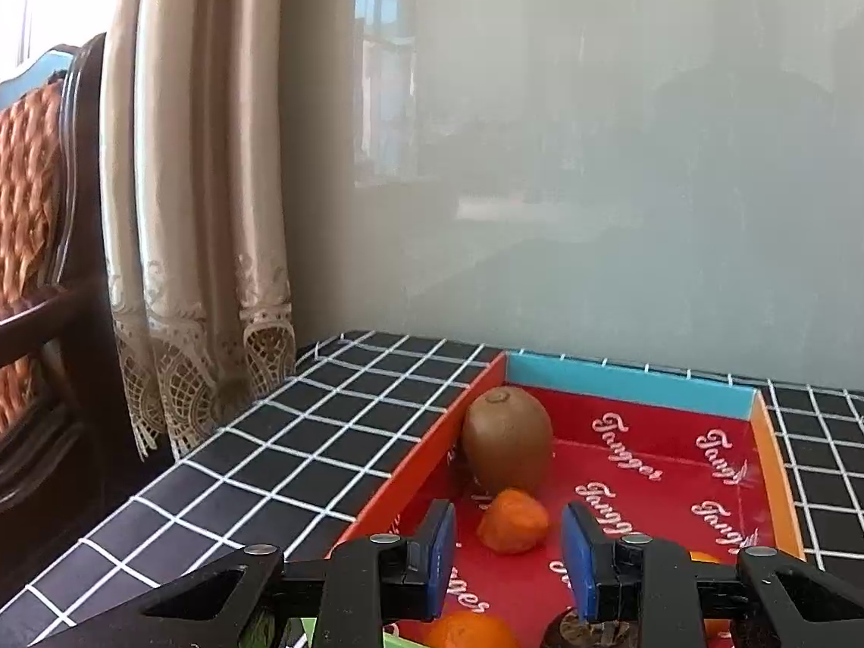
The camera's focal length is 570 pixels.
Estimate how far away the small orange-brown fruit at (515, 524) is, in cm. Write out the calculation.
Actual span ≈ 3.2 cm
Edges: (494, 552), (534, 499)
Span in the image = sqrt((534 - 494)^2 + (552 - 499)^2) = 66 px
Distance = focal length * actual span / span in the image = 570 * 3.2 / 66 = 27.6 cm
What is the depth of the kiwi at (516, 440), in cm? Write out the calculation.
Actual span ≈ 4.7 cm
Edges: (461, 440), (552, 440)
Span in the image = 552 - 461 = 91 px
Distance = focal length * actual span / span in the image = 570 * 4.7 / 91 = 29.4 cm
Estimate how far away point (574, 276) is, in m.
0.55
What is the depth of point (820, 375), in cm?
50.7
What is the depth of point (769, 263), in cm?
48.8
